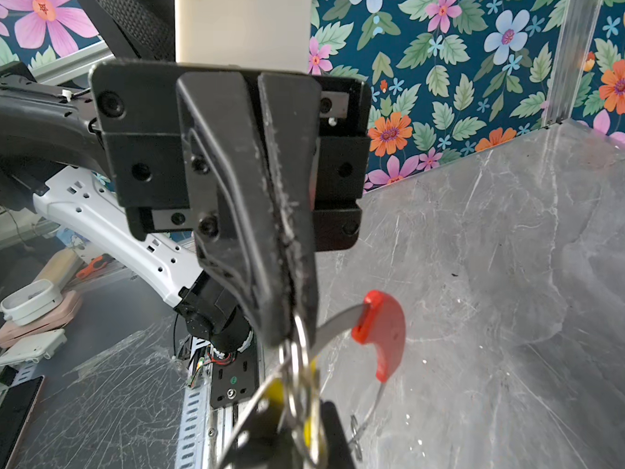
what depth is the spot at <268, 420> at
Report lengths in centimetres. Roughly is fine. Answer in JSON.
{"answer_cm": 9}
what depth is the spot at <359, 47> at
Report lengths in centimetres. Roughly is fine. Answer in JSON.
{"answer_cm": 59}
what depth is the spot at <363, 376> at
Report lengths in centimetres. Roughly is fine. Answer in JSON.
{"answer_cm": 42}
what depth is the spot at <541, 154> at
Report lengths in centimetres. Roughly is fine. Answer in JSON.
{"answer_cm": 63}
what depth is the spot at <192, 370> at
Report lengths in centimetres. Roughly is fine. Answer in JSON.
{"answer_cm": 49}
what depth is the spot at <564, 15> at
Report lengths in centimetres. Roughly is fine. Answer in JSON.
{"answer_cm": 62}
